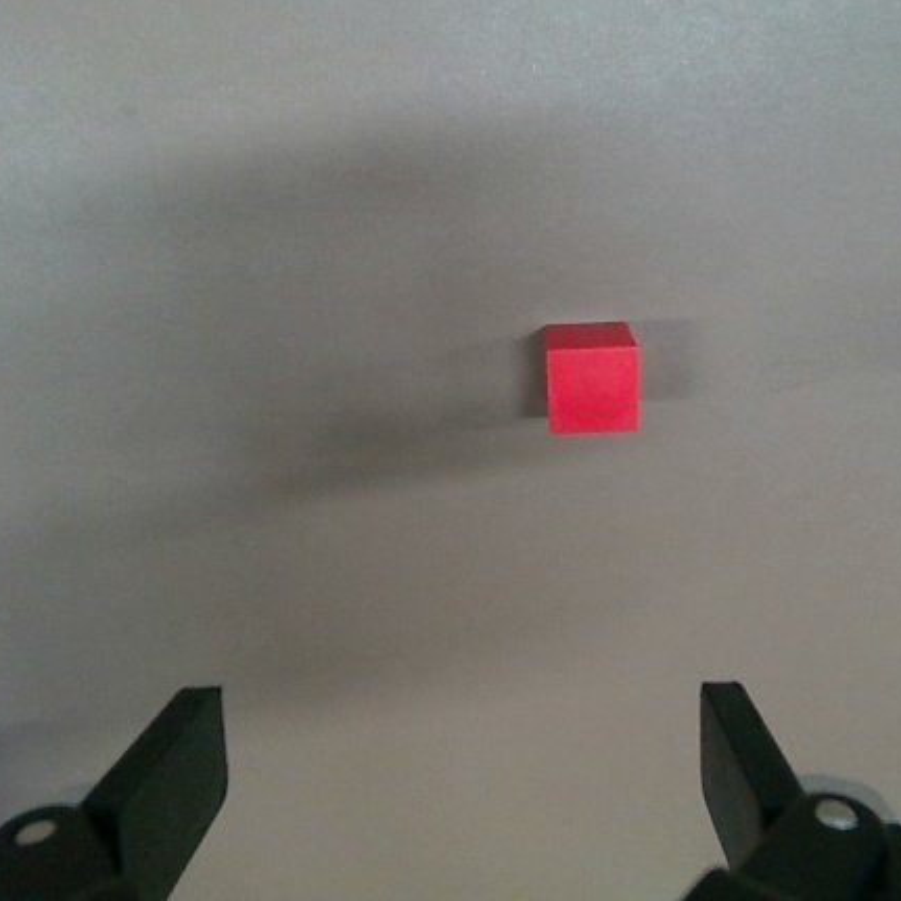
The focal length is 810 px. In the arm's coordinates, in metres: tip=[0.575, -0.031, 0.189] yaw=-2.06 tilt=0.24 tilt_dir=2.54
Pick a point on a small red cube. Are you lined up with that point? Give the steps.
Small red cube: pixel (592, 366)
Going straight down, the gripper lands at: (499, 381)
Gap right in the image ≈ 0.038 m
Gap up in the image ≈ 0.017 m
Image right, in the arm's axes = (cos(yaw), sin(yaw)) = (cos(-2.06), sin(-2.06)) = (-0.470, -0.883)
Image up, in the arm's axes = (-sin(yaw), cos(yaw)) = (0.883, -0.470)
Move = gap right × image right + gap up × image up = 0.038 × (-0.470, -0.883) + 0.017 × (0.883, -0.470) = (-0.003, -0.042) m
New position = tip + move = (0.575, -0.031) + (-0.003, -0.042) = (0.572, -0.073) m
Length of the move = √((-0.003)² + (-0.042)²) = 0.042 m
Lined up (within 0.02 m)? 0.042 ≥ 0.02, so no
